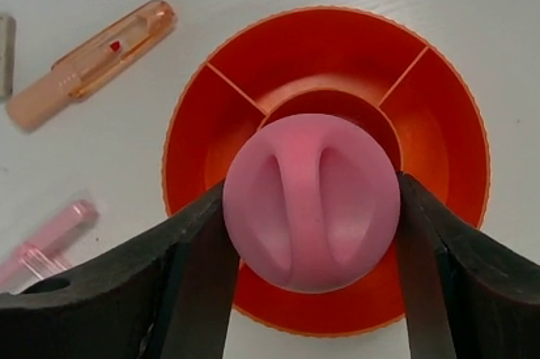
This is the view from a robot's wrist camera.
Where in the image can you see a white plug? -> no white plug visible
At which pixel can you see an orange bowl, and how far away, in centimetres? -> <454, 136>, 26 centimetres
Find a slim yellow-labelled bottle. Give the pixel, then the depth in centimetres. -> can't see any slim yellow-labelled bottle
